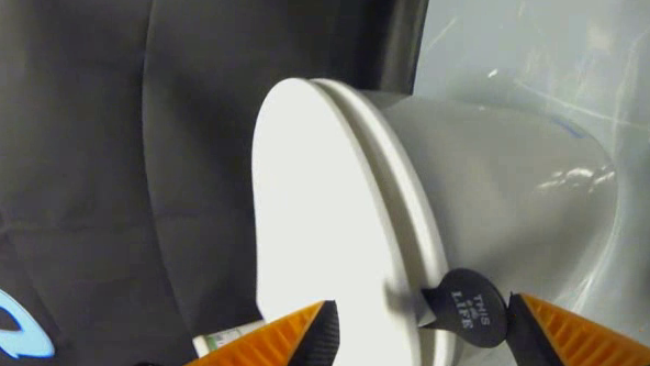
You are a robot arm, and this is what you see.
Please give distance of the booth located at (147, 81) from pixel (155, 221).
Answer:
32.1 centimeters
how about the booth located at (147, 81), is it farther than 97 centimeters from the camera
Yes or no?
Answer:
no
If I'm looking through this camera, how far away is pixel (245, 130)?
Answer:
73.0 centimeters
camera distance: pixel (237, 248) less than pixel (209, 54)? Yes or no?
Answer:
no
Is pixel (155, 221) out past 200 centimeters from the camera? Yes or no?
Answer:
no
